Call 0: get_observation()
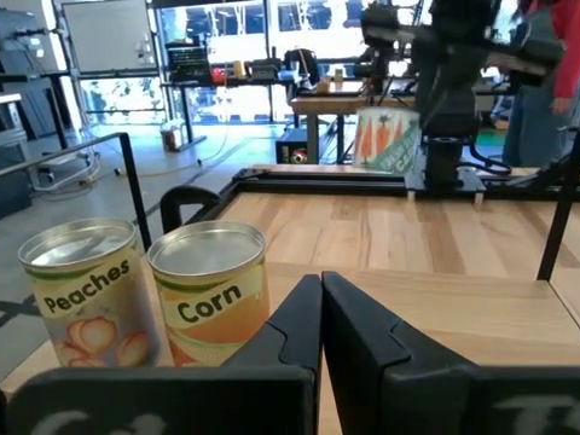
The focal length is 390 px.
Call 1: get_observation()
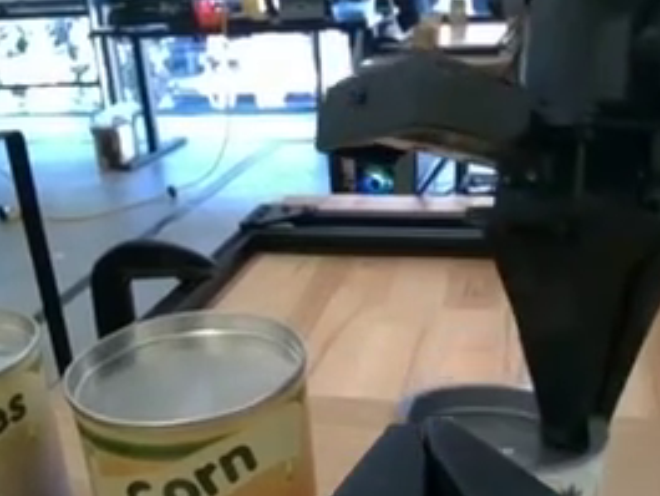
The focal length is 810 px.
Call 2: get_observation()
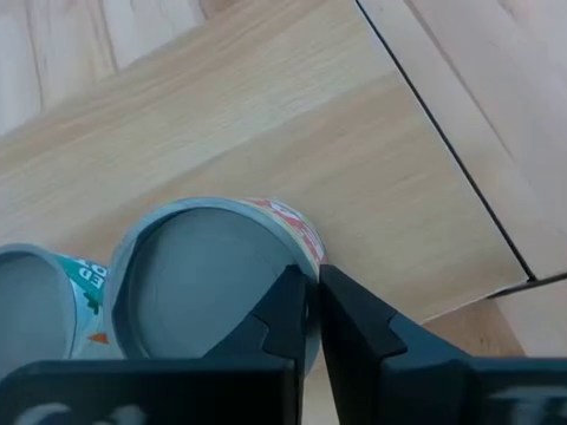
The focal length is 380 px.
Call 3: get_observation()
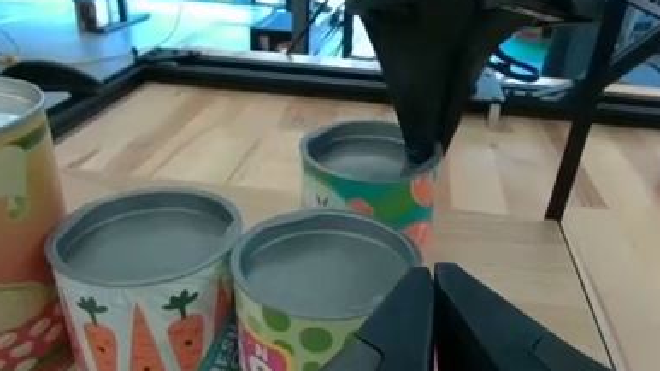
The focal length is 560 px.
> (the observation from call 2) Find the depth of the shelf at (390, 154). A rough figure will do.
0.2 metres.
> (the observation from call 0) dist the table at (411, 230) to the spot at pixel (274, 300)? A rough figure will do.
That's roughly 0.3 metres.
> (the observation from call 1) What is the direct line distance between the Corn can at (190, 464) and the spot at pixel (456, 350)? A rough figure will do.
Just about 0.4 metres.
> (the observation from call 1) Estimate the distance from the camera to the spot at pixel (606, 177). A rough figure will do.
I'd say 0.2 metres.
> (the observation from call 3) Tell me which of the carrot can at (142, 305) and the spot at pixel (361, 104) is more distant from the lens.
The spot at pixel (361, 104), by depth.
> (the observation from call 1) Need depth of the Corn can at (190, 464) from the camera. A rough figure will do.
Looks like 0.2 metres.
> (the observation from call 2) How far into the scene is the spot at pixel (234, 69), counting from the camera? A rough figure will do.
That's 0.2 metres.
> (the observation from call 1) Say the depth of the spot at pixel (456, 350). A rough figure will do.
Close to 0.5 metres.
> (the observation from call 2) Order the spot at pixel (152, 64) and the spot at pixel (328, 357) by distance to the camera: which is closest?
The spot at pixel (328, 357).
